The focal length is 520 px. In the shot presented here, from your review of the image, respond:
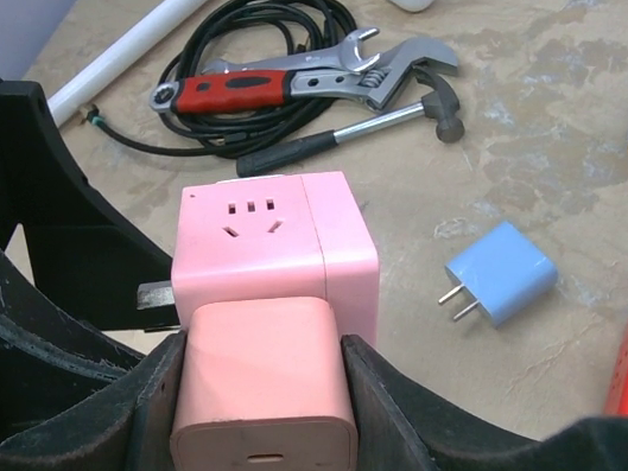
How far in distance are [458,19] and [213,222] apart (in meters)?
0.32

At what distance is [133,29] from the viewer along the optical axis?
0.50 metres

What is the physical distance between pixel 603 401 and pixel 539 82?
0.21 meters

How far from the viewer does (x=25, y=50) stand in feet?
1.98

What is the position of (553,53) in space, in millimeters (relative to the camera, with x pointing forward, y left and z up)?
(363, -160, 121)

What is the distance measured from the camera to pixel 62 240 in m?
0.19

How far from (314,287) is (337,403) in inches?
1.49

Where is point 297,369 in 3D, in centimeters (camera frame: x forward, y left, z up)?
(11.9, 0.4, -3.1)

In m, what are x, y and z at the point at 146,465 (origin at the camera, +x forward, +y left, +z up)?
(0.088, 0.030, -0.041)

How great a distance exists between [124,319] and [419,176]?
8.76 inches

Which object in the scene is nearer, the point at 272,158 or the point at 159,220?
the point at 272,158

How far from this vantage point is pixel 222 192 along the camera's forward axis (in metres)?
0.18

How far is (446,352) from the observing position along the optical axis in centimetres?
29.8

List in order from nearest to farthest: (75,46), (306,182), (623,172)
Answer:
(306,182)
(623,172)
(75,46)

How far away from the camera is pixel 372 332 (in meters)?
0.15

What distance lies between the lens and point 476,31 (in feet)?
1.29

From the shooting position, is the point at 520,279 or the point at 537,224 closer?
the point at 520,279

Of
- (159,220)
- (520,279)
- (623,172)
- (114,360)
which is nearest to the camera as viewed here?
(114,360)

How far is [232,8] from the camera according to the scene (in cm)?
47.2

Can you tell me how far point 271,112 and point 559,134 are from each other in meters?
0.20

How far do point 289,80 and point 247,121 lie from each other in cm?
4.5

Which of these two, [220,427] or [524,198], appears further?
[524,198]

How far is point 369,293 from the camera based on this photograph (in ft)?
0.48
